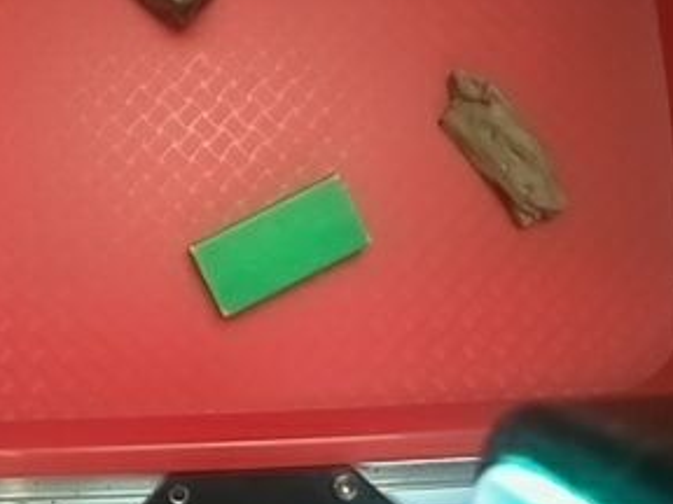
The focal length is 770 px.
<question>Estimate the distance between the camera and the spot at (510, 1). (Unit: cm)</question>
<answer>32.5 centimeters</answer>
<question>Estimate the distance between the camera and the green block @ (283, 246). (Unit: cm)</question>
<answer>28.9 centimeters</answer>
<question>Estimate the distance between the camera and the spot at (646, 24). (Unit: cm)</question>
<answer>33.7 centimeters</answer>
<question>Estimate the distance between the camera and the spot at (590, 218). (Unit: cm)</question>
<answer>32.4 centimeters</answer>
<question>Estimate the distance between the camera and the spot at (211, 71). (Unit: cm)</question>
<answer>29.7 centimeters</answer>
